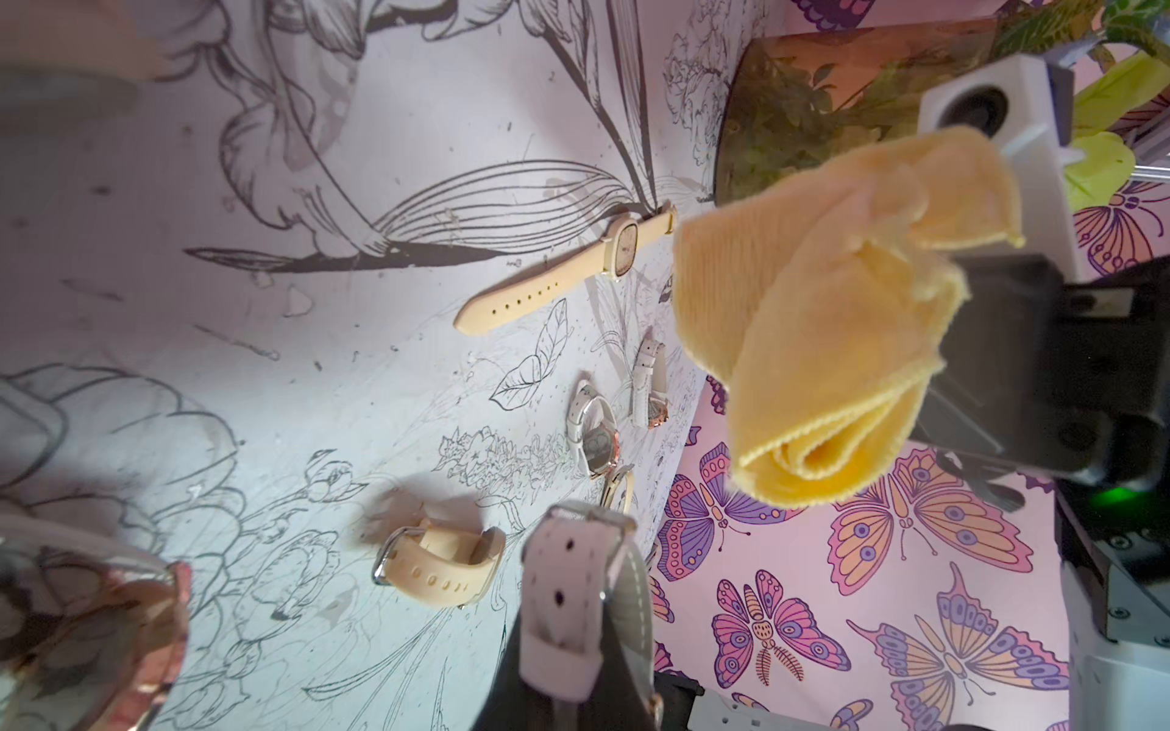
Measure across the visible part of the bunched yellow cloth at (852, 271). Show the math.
True span ≈ 8.5 cm
Endpoints: (813, 168), (911, 429)
Apparent span = √((911 − 813)² + (429 − 168)²) = 279 px
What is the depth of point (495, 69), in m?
0.136
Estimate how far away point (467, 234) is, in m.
0.147
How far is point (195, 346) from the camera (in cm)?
8.9
